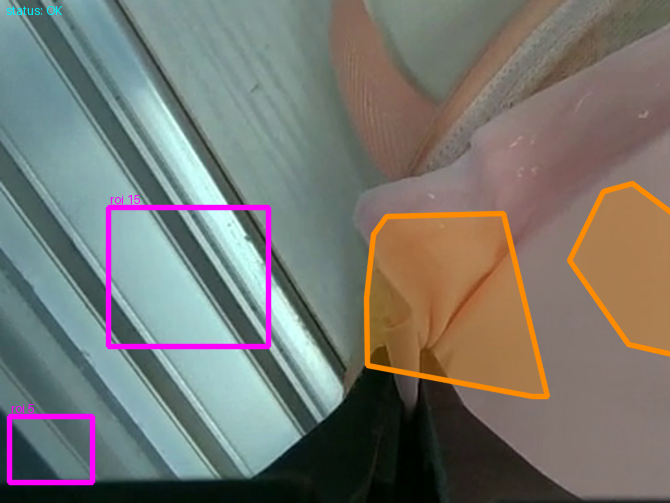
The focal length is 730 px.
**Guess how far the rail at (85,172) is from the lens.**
188 millimeters

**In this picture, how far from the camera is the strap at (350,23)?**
170 millimeters

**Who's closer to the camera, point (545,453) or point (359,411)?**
Point (359,411)

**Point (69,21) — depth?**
176 millimeters

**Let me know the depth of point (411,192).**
166 millimeters

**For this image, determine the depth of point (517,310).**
178 millimeters

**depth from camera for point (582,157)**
166 millimeters

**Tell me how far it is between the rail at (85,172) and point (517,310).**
114 millimeters

